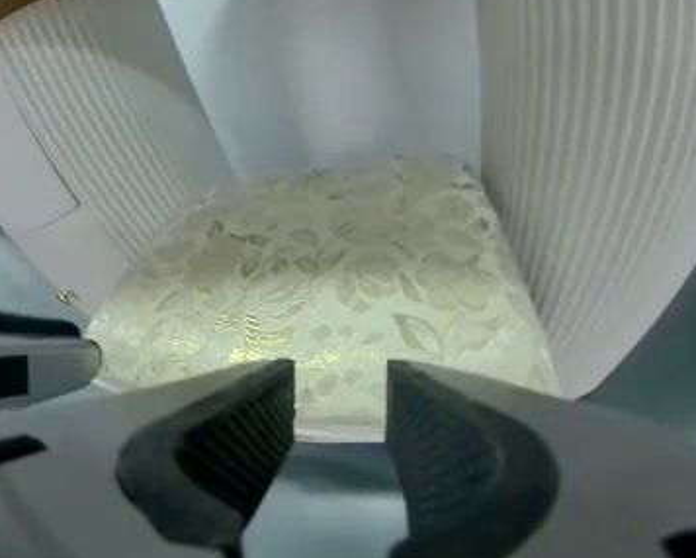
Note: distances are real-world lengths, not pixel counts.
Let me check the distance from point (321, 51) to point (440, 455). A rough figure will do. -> 65 cm
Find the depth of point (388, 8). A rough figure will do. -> 40 cm
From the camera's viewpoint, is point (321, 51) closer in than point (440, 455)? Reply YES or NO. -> NO
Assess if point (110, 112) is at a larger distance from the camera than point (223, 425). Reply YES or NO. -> YES
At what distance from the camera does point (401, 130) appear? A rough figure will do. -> 59 cm
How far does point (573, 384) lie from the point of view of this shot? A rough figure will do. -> 39 cm
